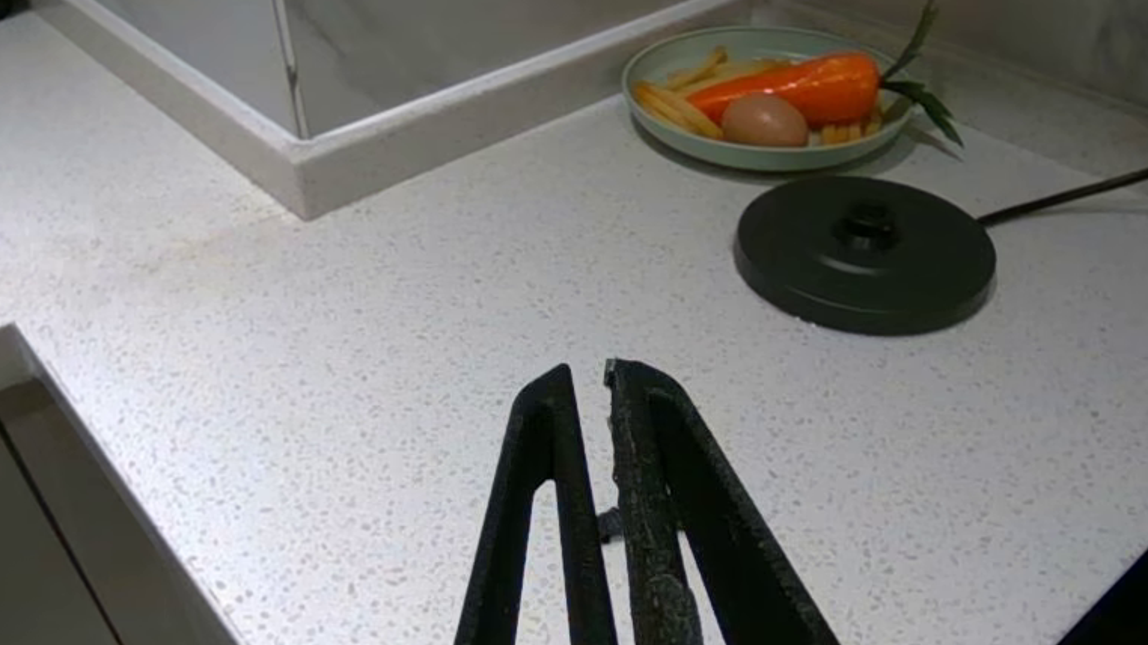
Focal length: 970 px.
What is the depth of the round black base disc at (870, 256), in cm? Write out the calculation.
True size ≈ 13.8 cm
Endpoints: (738, 234), (994, 277)
Apparent size = √((994 - 738)² + (277 - 234)²) = 260 px
Depth = focal length × true size / apparent size = 970 × 13.8 / 260 = 51.5 cm
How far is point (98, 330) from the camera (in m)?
0.531
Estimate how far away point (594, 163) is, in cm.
65.1
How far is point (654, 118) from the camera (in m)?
0.647
